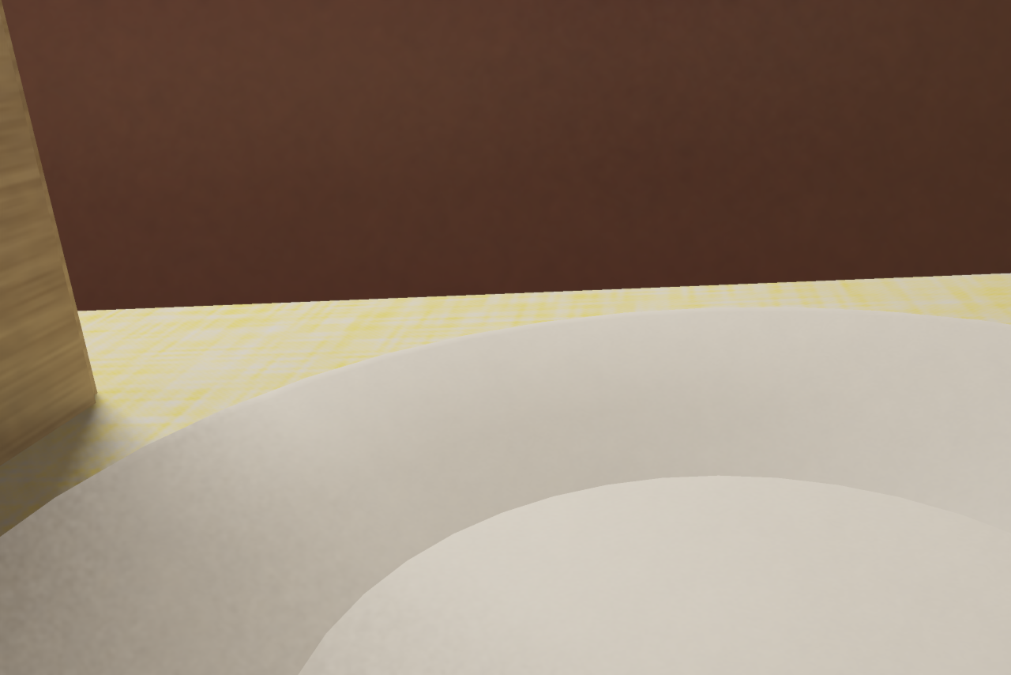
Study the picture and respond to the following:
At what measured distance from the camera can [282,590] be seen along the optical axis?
0.388ft

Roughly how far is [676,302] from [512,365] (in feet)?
0.313

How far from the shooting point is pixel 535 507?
0.458 feet

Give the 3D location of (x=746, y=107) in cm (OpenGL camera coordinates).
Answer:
(10.7, 10.2, -41.8)

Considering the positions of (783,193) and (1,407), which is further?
(783,193)

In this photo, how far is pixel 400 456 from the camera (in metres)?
0.144

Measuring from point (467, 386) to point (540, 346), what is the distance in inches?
0.67

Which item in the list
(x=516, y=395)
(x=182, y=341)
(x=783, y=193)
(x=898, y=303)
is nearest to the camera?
(x=516, y=395)

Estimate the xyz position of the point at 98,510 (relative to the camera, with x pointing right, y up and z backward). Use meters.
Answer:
(-0.053, -0.022, -0.121)

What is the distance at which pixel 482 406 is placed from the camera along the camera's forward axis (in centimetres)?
15.5

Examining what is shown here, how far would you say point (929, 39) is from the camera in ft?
1.305

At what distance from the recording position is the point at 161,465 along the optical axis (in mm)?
132

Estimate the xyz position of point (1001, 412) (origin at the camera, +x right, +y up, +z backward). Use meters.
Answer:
(0.073, -0.011, -0.138)

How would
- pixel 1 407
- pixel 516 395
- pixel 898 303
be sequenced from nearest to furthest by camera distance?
pixel 516 395
pixel 1 407
pixel 898 303

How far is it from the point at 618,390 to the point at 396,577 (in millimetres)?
53

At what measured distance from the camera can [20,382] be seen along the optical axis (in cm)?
19.1

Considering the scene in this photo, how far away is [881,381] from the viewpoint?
150 millimetres

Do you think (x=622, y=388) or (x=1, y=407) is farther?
(x=1, y=407)

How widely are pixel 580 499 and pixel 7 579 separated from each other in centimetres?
7.6

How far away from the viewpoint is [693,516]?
0.436 ft

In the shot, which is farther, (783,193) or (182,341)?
(783,193)

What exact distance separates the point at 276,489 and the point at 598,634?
0.168ft

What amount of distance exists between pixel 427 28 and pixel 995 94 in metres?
0.249
